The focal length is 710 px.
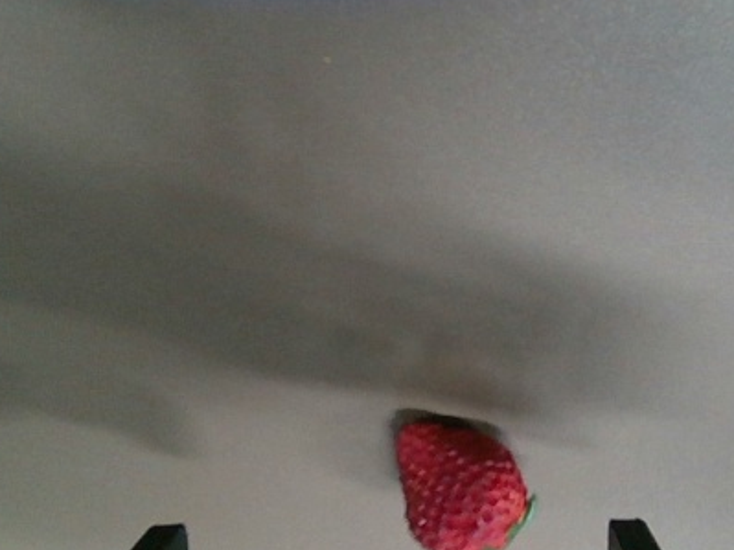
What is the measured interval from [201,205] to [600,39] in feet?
0.282

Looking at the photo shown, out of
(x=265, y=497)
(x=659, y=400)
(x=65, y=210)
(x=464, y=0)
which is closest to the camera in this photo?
(x=464, y=0)

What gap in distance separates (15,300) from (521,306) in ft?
0.373

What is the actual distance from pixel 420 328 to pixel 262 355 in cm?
3.9

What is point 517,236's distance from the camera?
0.152 m

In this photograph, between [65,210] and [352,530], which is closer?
[65,210]

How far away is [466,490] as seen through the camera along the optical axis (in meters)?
0.170

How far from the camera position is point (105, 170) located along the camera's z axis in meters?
0.148

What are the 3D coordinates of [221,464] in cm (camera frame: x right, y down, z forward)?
(-3.8, 5.1, 19.5)

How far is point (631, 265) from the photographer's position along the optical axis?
0.509 ft

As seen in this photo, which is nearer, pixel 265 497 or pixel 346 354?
pixel 346 354

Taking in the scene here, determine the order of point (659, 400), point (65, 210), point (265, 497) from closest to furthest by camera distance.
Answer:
point (65, 210) → point (659, 400) → point (265, 497)

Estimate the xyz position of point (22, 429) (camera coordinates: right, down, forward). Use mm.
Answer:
(-86, 39, 189)

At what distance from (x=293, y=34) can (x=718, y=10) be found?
7.8 centimetres

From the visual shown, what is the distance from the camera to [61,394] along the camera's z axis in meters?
0.182

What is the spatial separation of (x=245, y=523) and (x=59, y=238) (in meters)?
0.098

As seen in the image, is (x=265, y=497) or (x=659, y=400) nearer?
(x=659, y=400)

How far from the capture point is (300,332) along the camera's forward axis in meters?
0.170

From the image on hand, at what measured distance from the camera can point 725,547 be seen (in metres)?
0.209

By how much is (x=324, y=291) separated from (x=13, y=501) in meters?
0.113

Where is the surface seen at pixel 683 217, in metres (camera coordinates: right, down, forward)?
(0.069, -0.012, 0.148)

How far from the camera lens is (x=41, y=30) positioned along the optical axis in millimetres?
134

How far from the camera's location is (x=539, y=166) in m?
0.143
